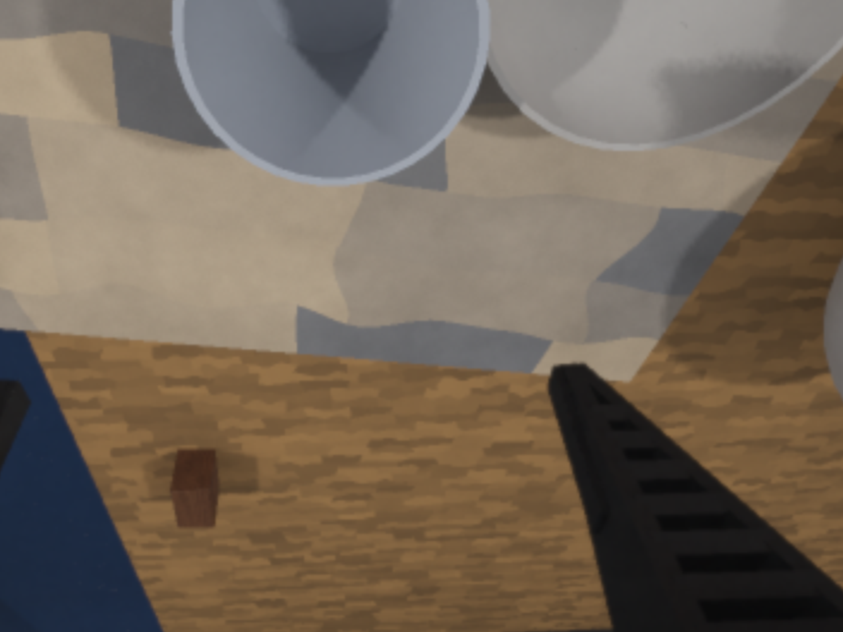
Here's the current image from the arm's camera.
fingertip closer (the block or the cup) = The cup
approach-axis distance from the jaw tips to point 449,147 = 20.7 cm
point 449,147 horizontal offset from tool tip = Right by 5.5 cm
